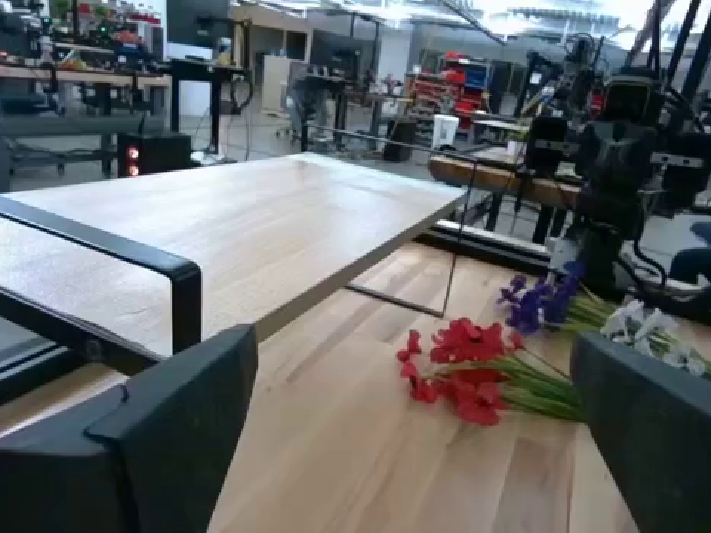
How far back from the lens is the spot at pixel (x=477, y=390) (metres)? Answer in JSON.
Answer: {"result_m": 0.377}
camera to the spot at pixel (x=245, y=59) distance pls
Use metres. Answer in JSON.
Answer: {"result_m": 4.493}
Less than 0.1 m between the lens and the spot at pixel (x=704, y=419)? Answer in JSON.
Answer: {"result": true}
